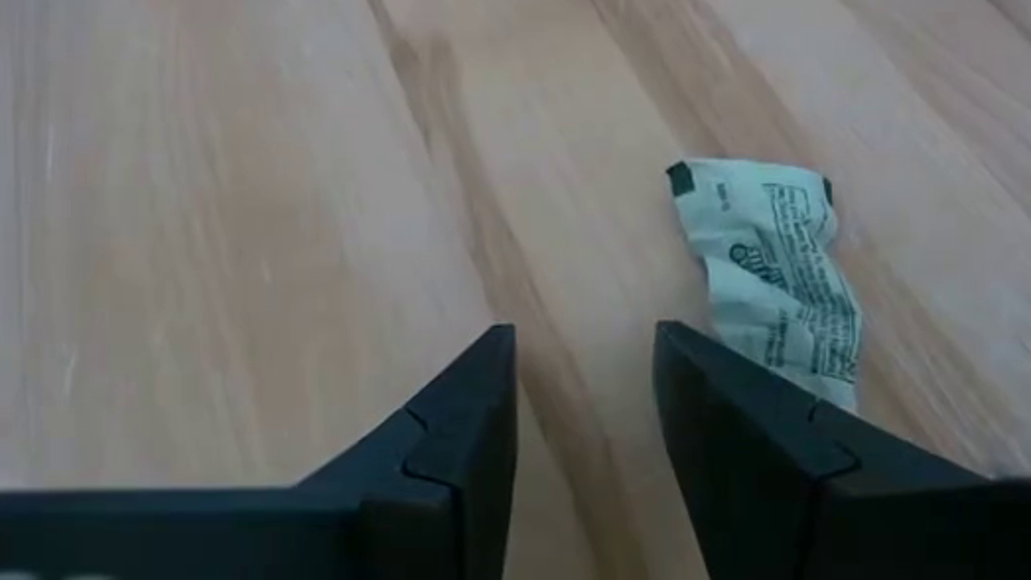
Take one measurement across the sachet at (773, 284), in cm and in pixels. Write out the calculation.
Physical size: about 2.2 cm
Endpoints: (708, 300), (838, 269)
Size in pixels = sqrt((838 - 708)^2 + (300 - 269)^2) = 134 px
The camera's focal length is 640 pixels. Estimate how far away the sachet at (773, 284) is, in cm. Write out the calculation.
Depth = focal length * physical size / size in pixels = 640 * 2.2 / 134 = 10.5 cm
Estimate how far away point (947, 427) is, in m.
0.095
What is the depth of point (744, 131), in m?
0.119
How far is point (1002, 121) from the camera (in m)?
0.113
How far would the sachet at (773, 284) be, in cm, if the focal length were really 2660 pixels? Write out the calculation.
Depth = focal length * physical size / size in pixels = 2660 * 2.2 / 134 = 43.7 cm
